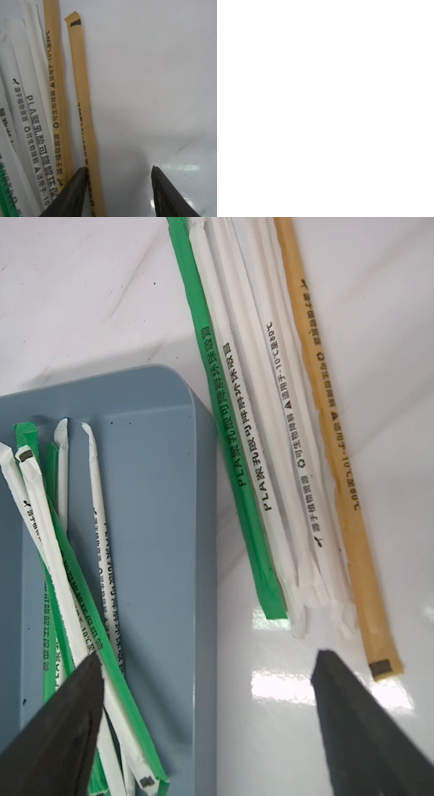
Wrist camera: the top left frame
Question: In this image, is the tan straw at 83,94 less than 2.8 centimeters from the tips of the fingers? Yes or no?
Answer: No.

